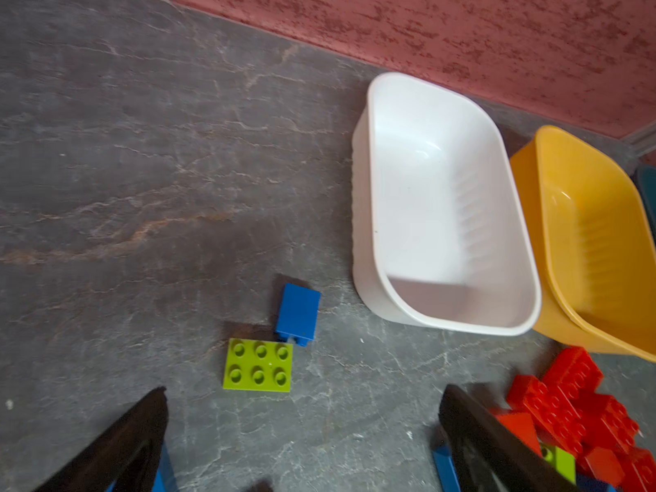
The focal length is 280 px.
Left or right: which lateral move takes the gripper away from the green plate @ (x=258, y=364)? Right.
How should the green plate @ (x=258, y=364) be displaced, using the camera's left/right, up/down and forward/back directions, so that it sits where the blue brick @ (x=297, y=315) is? 28 millimeters right, 28 millimeters up and 24 millimeters forward.
